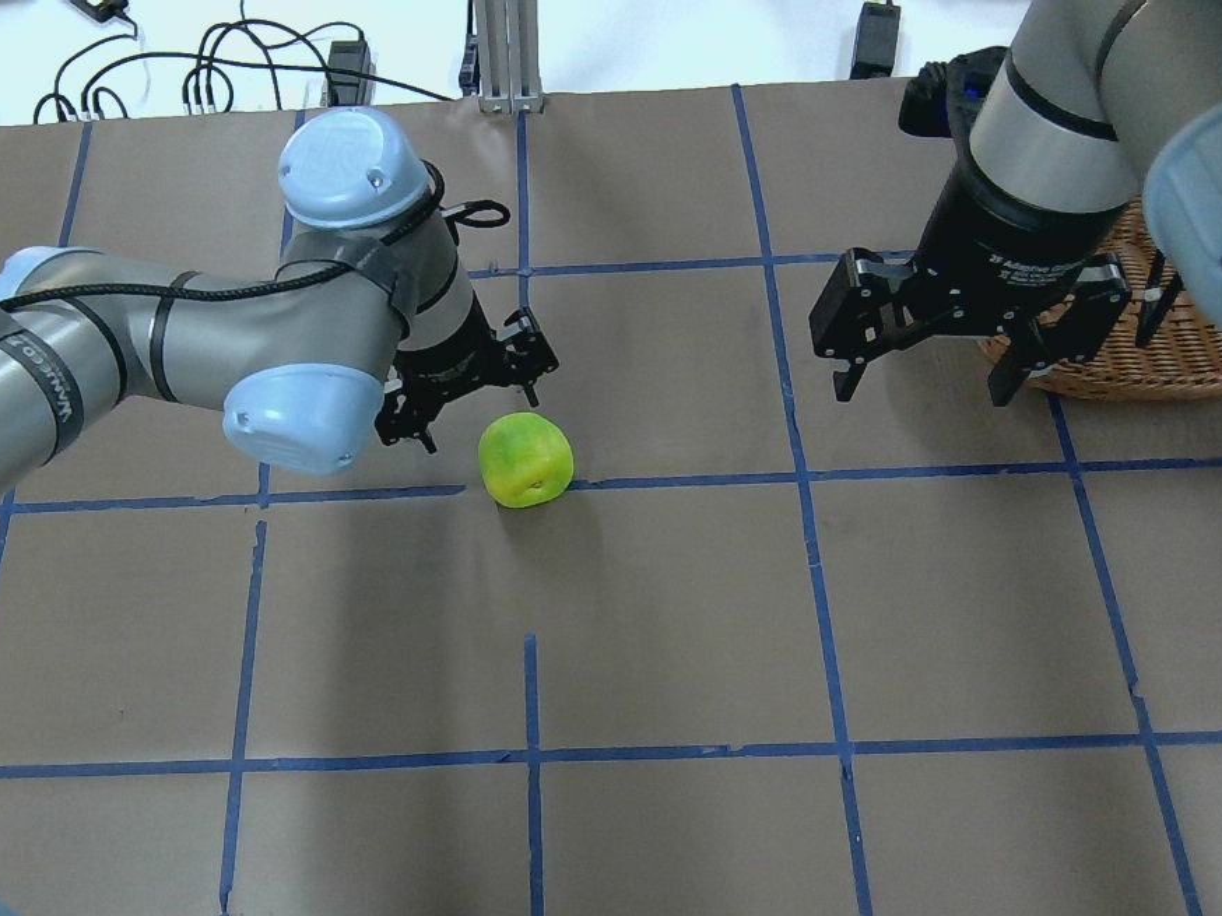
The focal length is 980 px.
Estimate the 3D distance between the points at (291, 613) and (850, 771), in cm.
47.7
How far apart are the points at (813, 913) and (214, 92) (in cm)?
108.2
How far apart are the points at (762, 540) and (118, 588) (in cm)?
56.9
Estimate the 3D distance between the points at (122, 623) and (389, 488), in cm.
26.0
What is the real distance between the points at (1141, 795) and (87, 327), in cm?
80.6
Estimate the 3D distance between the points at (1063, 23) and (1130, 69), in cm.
5.8
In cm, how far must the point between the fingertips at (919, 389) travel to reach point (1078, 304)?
9.9
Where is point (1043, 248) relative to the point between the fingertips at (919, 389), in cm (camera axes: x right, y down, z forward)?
-1.0, -4.5, -15.3
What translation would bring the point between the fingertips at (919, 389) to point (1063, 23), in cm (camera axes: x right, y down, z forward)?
-3.9, -11.1, -22.0
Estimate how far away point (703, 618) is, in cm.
82.8
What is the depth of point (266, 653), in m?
0.835
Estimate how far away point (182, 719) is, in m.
0.813
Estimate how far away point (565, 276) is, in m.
0.980
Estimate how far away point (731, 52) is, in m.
1.198
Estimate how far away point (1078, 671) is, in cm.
79.3
